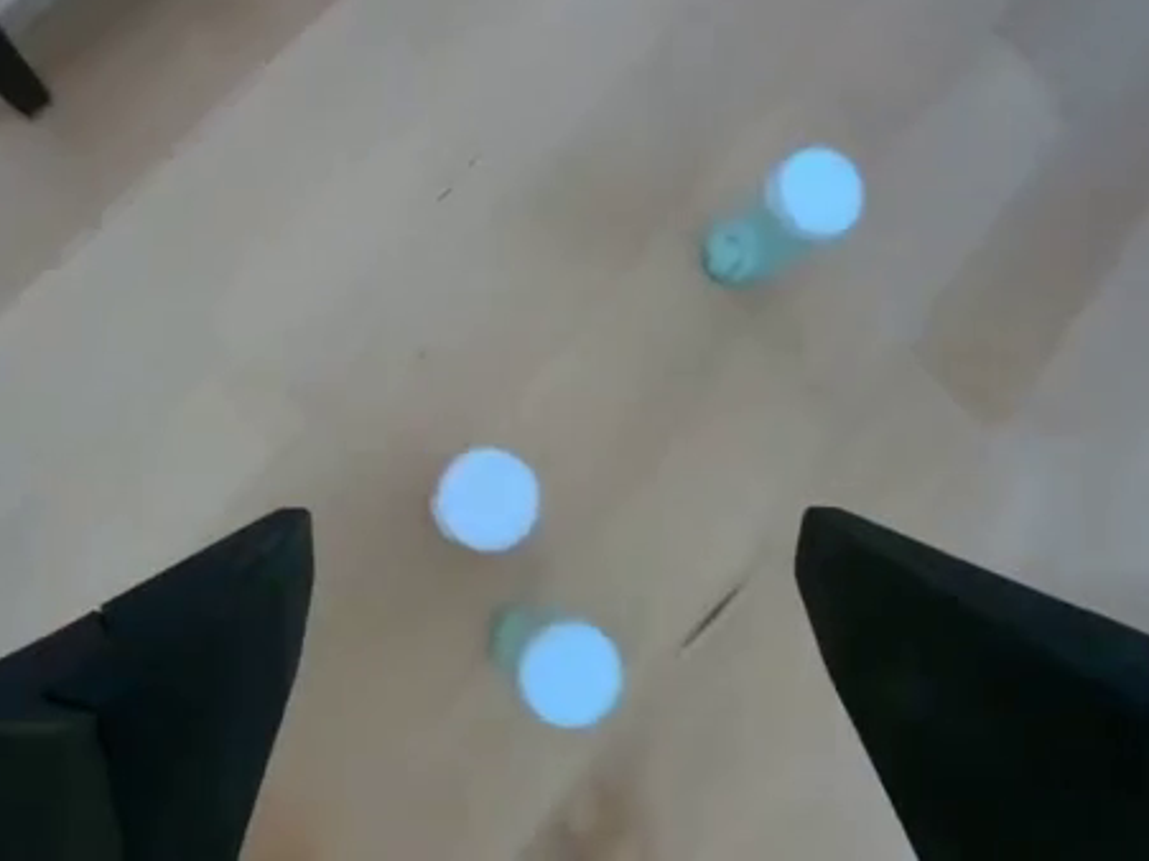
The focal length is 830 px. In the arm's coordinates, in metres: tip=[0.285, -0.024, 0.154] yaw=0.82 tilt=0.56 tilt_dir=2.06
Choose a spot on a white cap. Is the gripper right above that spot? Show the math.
White cap: at (487, 495)
Going straight down, the gripper lands at: (411, 557)
Offset right in the picture ≈ 0.013 m
Offset up in the picture ≈ 0.016 m
Picture right, in the arm's axes = (cos(yaw), sin(yaw)) = (cos(0.82), sin(0.82)) = (0.682, 0.731)
Picture up, in the arm's axes = (-sin(yaw), cos(yaw)) = (-0.731, 0.682)
Move = offset right × picture right + offset up × picture up = 0.013 × (0.682, 0.731) + 0.016 × (-0.731, 0.682) = (-0.003, 0.020) m
New position = tip + move = (0.285, -0.024) + (-0.003, 0.020) = (0.282, -0.004) m
Length of the move = √((-0.003)² + 0.020²) = 0.02022 m
Lined up (within 0.02 m)? 0.02022 ≥ 0.02, so no
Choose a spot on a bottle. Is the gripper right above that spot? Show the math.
Bottle: at (811, 202)
Going straight down, the gripper lands at: (411, 557)
Offset right in the picture ≈ 0.106 m
Offset up in the picture ≈ 0.100 m
Picture right, in the arm's axes = (cos(yaw), sin(yaw)) = (cos(0.82), sin(0.82)) = (0.682, 0.731)
Picture up, in the arm's axes = (-sin(yaw), cos(yaw)) = (-0.731, 0.682)
Move = offset right × picture right + offset up × picture up = 0.106 × (0.682, 0.731) + 0.100 × (-0.731, 0.682) = (-0.001, 0.146) m
New position = tip + move = (0.285, -0.024) + (-0.001, 0.146) = (0.284, 0.122) m
Length of the move = √((-0.001)² + 0.146²) = 0.146 m
Lined up (within 0.02 m)? 0.146 ≥ 0.02, so no
